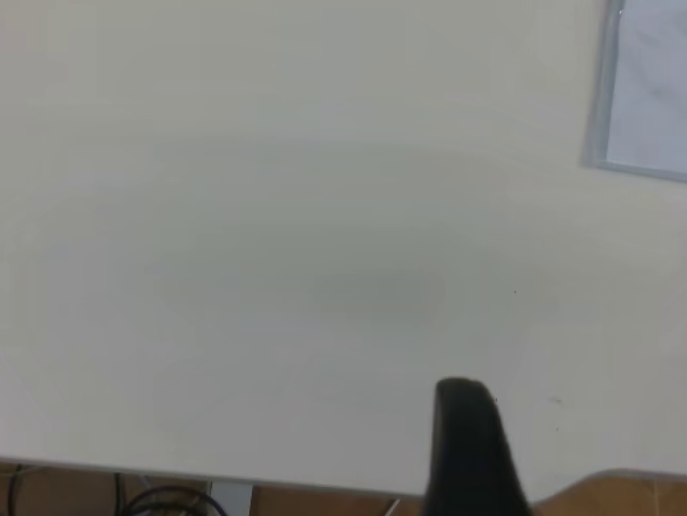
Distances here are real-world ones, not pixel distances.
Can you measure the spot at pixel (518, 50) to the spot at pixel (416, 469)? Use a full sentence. The spot at pixel (518, 50) and the spot at pixel (416, 469) sit about 30.7 cm from each other.
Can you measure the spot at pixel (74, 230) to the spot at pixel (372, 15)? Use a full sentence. The spot at pixel (74, 230) and the spot at pixel (372, 15) sit about 26.3 cm from each other.
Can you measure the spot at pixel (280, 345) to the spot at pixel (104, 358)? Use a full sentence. The spot at pixel (280, 345) and the spot at pixel (104, 358) sit about 10.4 cm from each other.
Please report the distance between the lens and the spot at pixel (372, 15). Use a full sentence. The spot at pixel (372, 15) has a depth from the camera of 59.4 cm.
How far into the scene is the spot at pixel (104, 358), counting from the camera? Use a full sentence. The spot at pixel (104, 358) sits 47.8 cm from the camera.
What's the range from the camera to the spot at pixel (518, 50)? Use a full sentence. The camera is separated from the spot at pixel (518, 50) by 58.0 cm.
